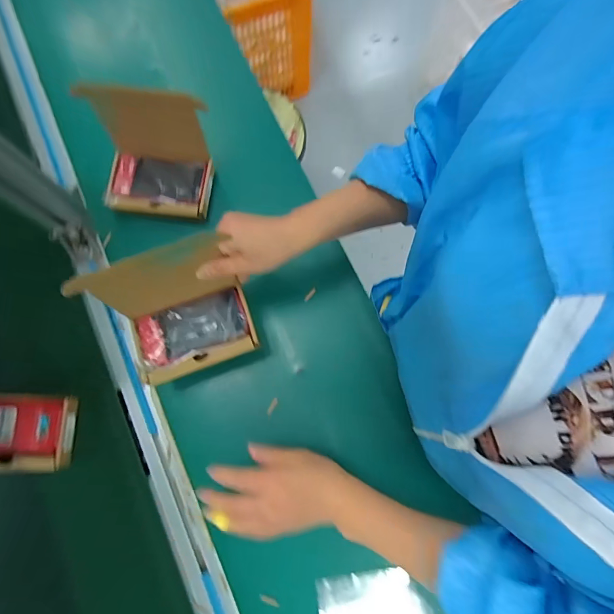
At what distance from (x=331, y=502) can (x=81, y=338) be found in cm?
45.9

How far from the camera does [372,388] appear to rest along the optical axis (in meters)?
0.478

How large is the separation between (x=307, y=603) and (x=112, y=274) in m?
0.416

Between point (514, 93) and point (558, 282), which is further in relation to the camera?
point (514, 93)

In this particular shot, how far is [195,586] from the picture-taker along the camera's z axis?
445mm

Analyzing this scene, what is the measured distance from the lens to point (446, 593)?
0.307m

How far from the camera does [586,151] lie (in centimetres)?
15.9

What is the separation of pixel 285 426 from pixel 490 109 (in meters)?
0.389

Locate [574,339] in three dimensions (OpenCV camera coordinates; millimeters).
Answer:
(118, 14, 169)

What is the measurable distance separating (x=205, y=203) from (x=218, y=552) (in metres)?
0.442

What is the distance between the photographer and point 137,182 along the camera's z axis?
530 millimetres

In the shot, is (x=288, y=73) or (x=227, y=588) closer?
(x=227, y=588)

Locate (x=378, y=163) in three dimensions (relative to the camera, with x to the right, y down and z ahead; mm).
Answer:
(66, -133, 353)

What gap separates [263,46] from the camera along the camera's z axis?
1340 millimetres

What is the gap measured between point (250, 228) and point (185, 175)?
22.9 centimetres

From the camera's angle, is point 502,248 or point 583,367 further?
point 502,248

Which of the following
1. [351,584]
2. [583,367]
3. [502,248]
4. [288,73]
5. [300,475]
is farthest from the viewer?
[288,73]

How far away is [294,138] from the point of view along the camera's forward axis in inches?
37.59

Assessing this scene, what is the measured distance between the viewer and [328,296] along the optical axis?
1.683ft

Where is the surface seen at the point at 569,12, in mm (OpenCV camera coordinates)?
(116, -130, 168)

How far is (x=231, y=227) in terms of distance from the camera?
37.3cm

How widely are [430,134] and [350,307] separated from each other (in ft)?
0.765

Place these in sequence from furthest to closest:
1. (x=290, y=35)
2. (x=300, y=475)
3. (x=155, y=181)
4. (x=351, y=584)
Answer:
1. (x=290, y=35)
2. (x=155, y=181)
3. (x=351, y=584)
4. (x=300, y=475)
